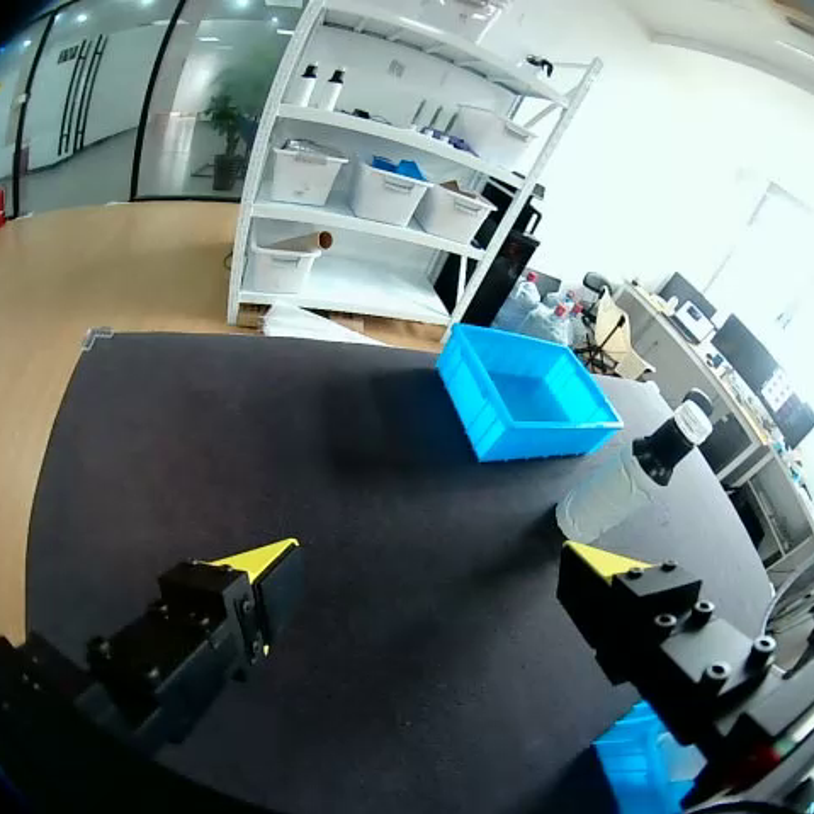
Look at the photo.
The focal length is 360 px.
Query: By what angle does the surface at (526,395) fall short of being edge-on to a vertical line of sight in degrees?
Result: 89°
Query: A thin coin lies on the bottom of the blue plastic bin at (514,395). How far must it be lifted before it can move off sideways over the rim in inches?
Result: 2.6 inches
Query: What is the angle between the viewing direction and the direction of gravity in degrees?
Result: 48°
